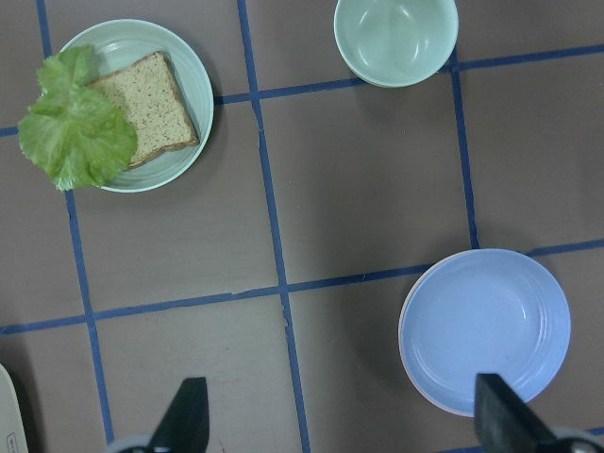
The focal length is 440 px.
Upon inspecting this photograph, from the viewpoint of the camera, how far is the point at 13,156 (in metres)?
0.532

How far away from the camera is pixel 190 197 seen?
1.760 feet

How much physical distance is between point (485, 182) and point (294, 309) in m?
0.282

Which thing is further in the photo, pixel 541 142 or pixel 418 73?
pixel 541 142

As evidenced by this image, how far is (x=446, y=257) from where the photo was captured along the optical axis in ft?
1.778

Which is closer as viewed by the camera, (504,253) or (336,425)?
(504,253)

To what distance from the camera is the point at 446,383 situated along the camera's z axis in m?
0.534

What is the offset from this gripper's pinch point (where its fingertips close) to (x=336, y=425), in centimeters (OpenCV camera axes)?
(2.7, 18.8, 38.6)

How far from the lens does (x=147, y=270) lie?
538 millimetres

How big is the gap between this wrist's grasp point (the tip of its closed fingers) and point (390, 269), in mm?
392

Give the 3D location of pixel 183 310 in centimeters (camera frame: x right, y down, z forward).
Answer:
(-14.9, 10.1, 53.9)

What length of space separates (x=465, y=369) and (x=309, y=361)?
0.632 ft

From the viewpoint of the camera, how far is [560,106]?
1.760 ft

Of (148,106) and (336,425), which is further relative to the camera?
(336,425)

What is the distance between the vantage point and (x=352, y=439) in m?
0.547

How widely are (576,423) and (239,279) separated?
1.512 feet

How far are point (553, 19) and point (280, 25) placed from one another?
33.4 cm

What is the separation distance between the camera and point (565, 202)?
1.773 feet

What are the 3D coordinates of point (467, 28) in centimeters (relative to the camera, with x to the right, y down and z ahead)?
(19.9, -24.3, 53.3)

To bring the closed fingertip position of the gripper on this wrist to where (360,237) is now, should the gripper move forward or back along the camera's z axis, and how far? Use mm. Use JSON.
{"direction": "forward", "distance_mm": 380}

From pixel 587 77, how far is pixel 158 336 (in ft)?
2.024

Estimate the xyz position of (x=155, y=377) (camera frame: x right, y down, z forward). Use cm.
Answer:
(-18.4, 18.4, 54.1)

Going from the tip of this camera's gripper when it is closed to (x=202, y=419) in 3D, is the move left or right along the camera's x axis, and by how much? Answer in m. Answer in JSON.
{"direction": "left", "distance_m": 0.045}

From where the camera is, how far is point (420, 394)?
0.547m

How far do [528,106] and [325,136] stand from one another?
25.2 centimetres
